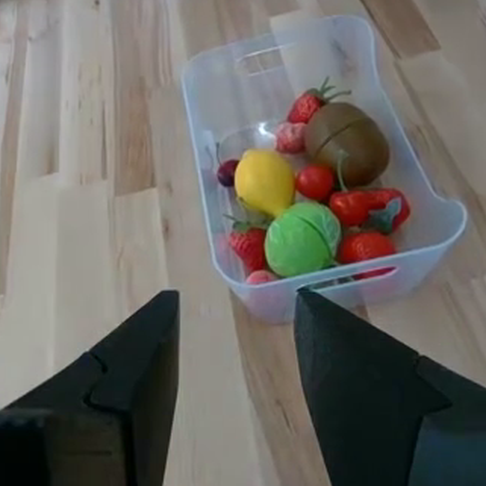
So the gripper opens to 10 cm. Is the produce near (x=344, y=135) too wide for it? Answer yes or no.
No

Does the produce need moving right or left to be centred horizontally in the frame?
left

Imagine sliding the produce near (x=344, y=135) to where the green ball near (x=305, y=229) is: how far left/right, up/down and forward/back does it go, by the camera's axes? In centimeters, please.
left 3.3; down 6.4; back 2.9

